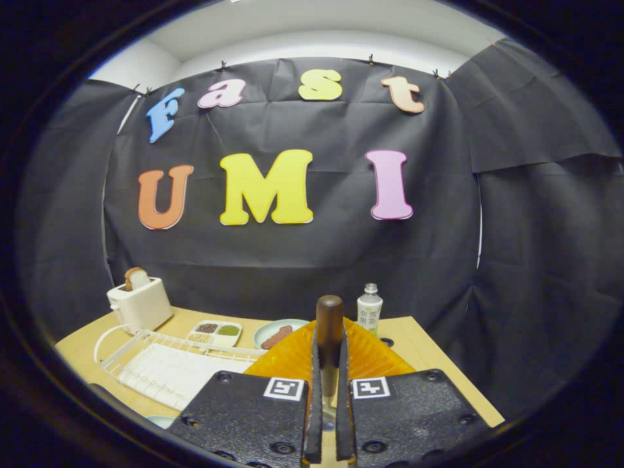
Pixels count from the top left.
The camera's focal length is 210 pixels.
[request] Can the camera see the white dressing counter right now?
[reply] no
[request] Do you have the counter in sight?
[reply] yes
